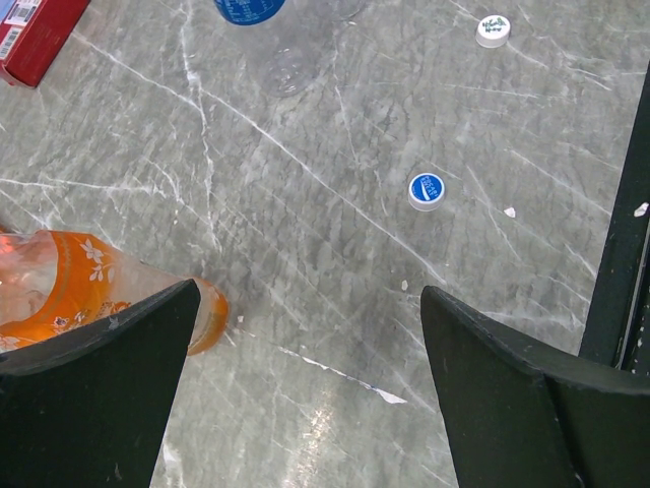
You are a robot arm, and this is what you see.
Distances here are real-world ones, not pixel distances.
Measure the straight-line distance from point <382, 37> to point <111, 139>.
0.31m

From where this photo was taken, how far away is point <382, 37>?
0.41m

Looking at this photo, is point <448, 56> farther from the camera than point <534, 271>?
yes

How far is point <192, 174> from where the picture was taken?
0.40m

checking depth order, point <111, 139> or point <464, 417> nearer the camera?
point <464, 417>

